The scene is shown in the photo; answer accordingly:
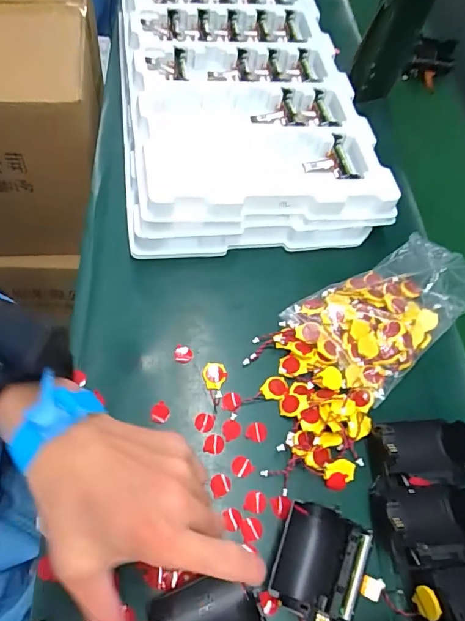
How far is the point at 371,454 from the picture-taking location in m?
0.365

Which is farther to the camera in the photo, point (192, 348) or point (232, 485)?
point (192, 348)

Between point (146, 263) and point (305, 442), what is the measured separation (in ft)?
0.743

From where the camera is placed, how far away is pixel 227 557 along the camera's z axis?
23.6cm

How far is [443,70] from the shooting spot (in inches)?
25.15

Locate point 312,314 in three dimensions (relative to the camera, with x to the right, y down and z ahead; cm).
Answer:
(7.2, 0.5, 40.6)

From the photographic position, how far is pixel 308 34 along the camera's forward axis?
54.3 centimetres

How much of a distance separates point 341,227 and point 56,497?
34.8cm

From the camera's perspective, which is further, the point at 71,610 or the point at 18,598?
the point at 18,598

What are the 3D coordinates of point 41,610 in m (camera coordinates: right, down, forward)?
(-0.129, 0.204, 0.281)

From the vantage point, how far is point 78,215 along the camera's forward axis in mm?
594

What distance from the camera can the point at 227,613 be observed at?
28.6cm

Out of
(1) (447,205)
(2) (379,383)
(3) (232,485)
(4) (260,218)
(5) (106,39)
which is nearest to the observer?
(3) (232,485)

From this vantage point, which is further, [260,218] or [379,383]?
[260,218]

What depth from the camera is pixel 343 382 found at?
389 mm

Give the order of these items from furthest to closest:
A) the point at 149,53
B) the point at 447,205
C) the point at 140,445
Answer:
the point at 447,205
the point at 149,53
the point at 140,445

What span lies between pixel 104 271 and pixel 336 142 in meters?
0.272

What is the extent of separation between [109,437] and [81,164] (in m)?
0.380

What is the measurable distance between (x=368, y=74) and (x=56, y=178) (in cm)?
39.4

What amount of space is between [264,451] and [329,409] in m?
0.064

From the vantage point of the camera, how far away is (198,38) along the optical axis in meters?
0.523

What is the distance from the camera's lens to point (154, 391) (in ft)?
1.205

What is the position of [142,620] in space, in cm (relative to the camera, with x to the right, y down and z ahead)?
(-6.1, 21.0, 28.7)
